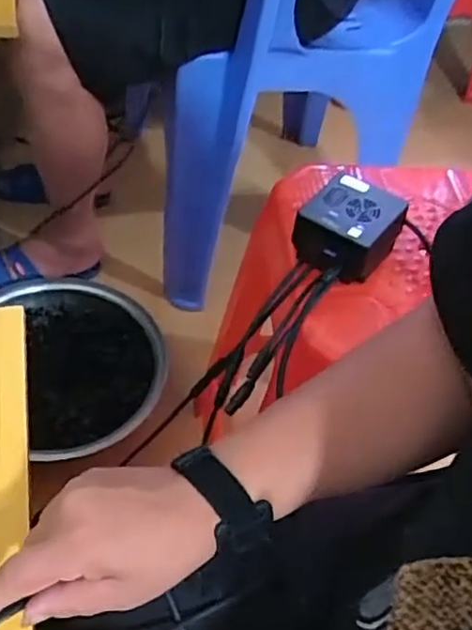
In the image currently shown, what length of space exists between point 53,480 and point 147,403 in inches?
7.03

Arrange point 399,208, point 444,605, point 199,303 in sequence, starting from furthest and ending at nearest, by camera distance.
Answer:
point 199,303 → point 399,208 → point 444,605

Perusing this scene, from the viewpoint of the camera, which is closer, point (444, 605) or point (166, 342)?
point (444, 605)

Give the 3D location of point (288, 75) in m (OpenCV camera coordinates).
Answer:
(0.066, -0.305, 0.883)

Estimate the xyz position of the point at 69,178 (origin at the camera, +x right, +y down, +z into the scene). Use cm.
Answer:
(-23.9, -19.3, 94.2)

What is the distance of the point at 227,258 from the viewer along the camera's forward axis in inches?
42.25

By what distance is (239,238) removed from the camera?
108.3cm

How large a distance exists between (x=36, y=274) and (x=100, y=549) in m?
0.790

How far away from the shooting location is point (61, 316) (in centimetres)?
96.3

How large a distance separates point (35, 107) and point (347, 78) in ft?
1.372

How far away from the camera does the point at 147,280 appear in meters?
1.141

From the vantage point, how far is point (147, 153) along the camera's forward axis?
42.97 inches

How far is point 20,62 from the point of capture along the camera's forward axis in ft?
2.442

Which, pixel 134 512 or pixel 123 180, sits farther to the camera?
pixel 123 180

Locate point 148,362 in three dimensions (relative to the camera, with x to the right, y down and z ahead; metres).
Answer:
(-0.130, 0.071, 0.947)

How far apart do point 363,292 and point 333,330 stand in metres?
0.047

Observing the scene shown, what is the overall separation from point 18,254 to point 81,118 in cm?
28.2

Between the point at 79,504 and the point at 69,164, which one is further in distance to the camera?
the point at 69,164

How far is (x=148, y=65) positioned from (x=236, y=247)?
1.125 ft

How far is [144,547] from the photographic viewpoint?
30.9 centimetres

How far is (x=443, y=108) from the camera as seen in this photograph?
1509 mm

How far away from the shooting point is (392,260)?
1.949ft

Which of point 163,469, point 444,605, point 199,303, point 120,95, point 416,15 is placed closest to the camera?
point 444,605
